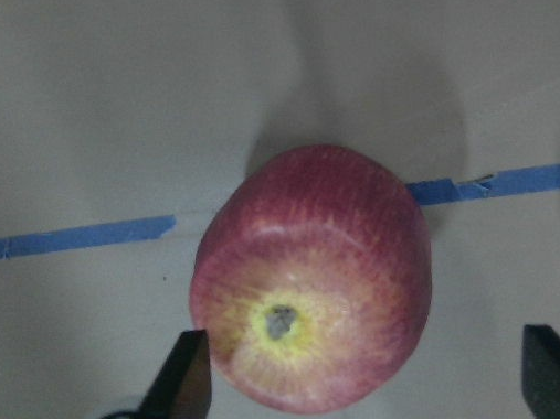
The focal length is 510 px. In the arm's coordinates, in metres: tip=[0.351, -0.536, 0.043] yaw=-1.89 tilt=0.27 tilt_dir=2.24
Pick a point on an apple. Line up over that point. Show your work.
Apple: at (313, 277)
Where the gripper would land: (363, 342)
Gap right in the image ~ -0.011 m
Gap up in the image ~ 0.034 m
Image right, in the arm's axes = (cos(yaw), sin(yaw)) = (cos(-1.89), sin(-1.89)) = (-0.314, -0.949)
Image up, in the arm's axes = (-sin(yaw), cos(yaw)) = (0.949, -0.314)
Move = gap right * image right + gap up * image up = -0.011 * (-0.314, -0.949) + 0.034 * (0.949, -0.314) = (0.036, 0.000) m
Goal = tip + move = (0.351, -0.536) + (0.036, 0.000) = (0.387, -0.536) m
Length of the move = sqrt(0.036**2 + 0.000**2) = 0.036 m
Lined up to begin with (within 0.02 m)? 0.036 >= 0.02, so no
